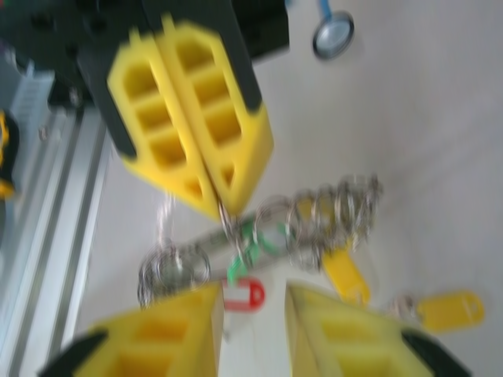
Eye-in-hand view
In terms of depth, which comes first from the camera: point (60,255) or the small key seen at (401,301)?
small key seen at (401,301)
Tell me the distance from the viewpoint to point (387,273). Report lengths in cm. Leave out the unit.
23.9
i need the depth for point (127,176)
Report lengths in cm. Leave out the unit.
29.5
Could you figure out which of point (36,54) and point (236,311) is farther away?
point (236,311)
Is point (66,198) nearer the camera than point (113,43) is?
No.
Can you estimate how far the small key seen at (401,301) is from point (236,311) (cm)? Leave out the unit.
12.5
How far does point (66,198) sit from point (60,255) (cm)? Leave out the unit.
5.5
